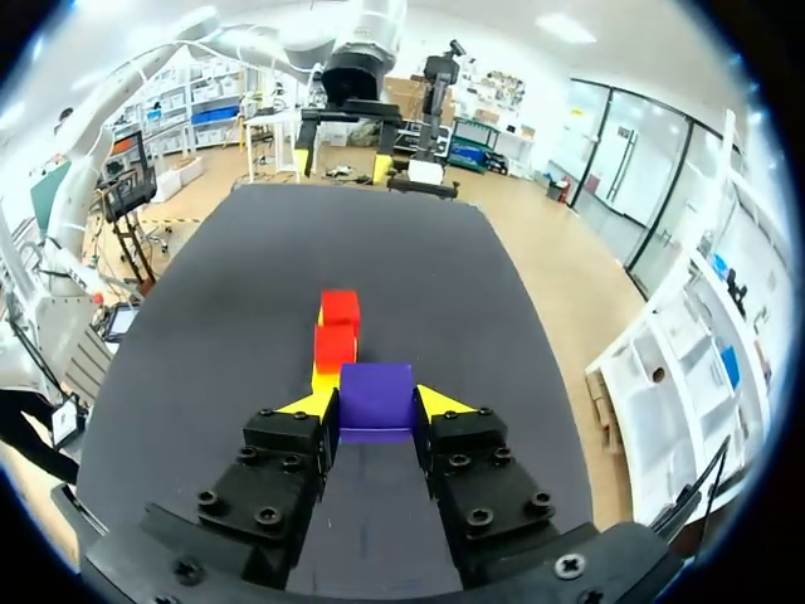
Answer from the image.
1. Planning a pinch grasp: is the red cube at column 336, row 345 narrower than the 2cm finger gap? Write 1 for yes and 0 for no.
0
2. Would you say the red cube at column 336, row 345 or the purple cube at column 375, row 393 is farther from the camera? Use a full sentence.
Of the red cube at column 336, row 345 and the purple cube at column 375, row 393, the one with the larger depth is the red cube.
